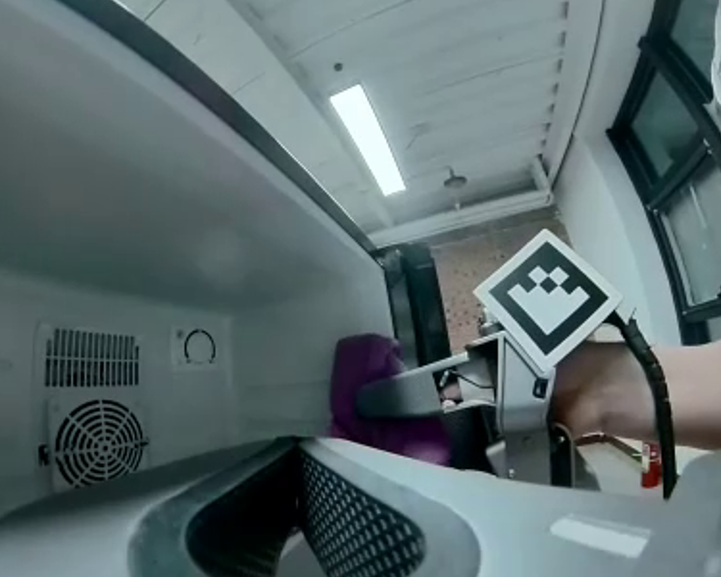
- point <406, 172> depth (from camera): 9 ft
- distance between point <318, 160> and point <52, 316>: 8 ft
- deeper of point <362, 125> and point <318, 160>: point <318, 160>
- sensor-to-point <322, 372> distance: 1 ft
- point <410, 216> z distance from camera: 12 ft
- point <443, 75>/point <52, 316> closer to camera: point <52, 316>
